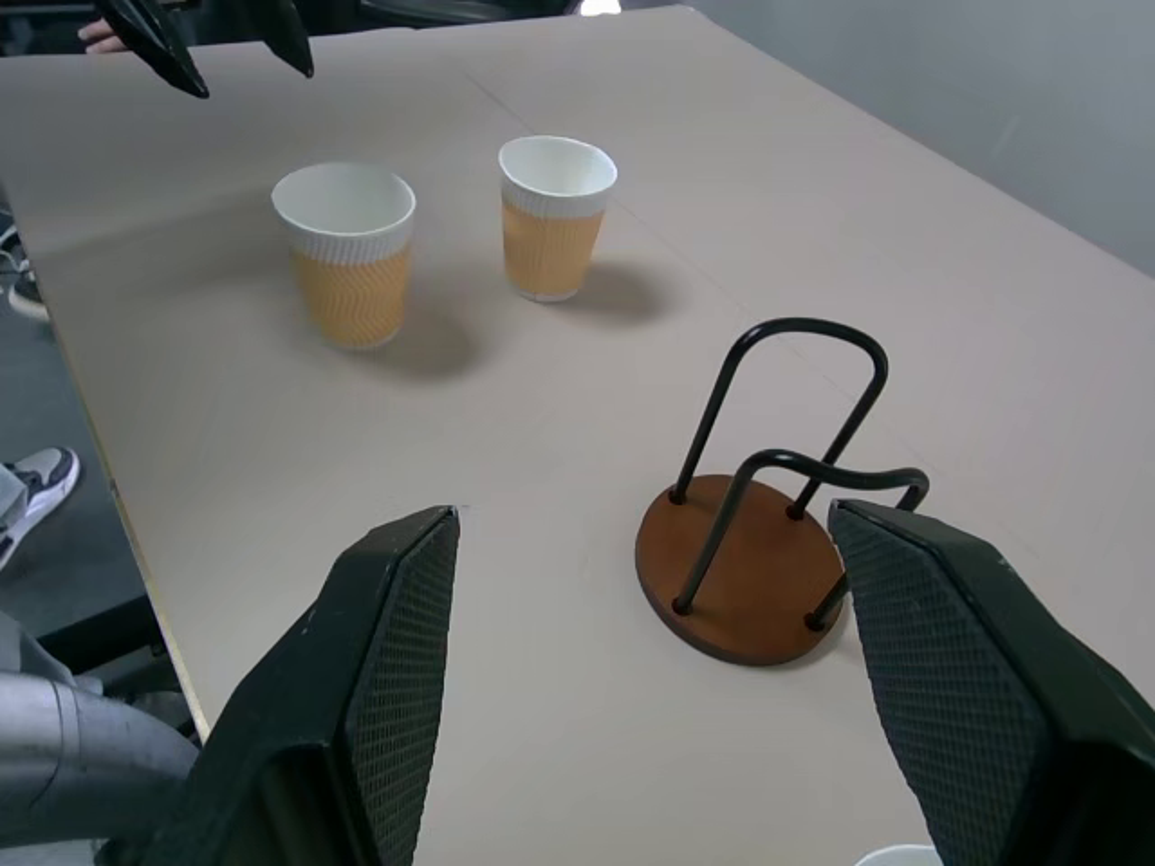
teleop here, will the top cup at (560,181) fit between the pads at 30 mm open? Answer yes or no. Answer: no
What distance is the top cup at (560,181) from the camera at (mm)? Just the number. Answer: 435
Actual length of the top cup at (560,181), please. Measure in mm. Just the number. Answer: 98
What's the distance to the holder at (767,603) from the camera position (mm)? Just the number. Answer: 329
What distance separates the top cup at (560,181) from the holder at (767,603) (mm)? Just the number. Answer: 275
